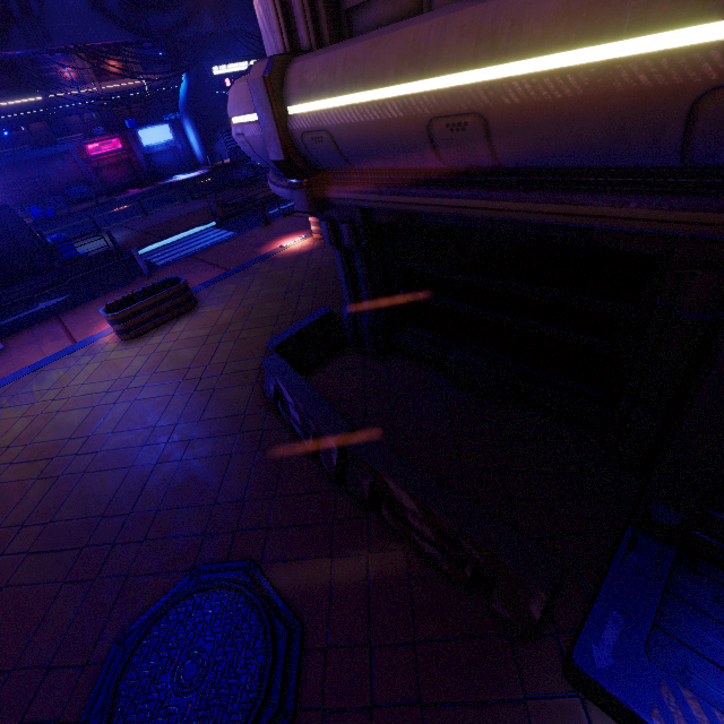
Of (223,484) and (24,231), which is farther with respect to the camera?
(24,231)

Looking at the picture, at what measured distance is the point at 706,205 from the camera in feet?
8.36

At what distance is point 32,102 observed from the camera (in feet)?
114

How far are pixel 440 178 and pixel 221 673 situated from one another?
18.1 ft

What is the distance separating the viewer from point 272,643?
364 centimetres

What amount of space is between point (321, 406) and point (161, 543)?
9.19 ft

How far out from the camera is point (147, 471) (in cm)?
593

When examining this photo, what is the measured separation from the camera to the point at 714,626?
3.09 m

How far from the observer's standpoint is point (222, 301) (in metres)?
10.7

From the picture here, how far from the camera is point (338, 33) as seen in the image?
4.36 meters

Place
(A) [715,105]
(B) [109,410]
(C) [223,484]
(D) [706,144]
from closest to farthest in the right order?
(A) [715,105]
(D) [706,144]
(C) [223,484]
(B) [109,410]

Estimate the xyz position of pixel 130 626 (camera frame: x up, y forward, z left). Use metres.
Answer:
(-2.97, 4.07, 2.60)

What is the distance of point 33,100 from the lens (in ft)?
114

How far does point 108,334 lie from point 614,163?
11.9 metres

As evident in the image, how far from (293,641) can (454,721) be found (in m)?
1.61

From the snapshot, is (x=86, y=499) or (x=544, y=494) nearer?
(x=544, y=494)

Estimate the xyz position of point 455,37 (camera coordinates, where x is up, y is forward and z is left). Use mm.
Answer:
(2520, 2814, -726)

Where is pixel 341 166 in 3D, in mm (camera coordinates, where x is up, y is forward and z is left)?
(2491, 4621, 267)

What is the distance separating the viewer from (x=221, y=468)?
569 cm

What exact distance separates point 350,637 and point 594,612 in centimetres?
228

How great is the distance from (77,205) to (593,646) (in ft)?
148

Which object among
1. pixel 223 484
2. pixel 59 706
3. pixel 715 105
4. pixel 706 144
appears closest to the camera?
pixel 715 105

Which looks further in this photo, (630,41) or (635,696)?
(635,696)
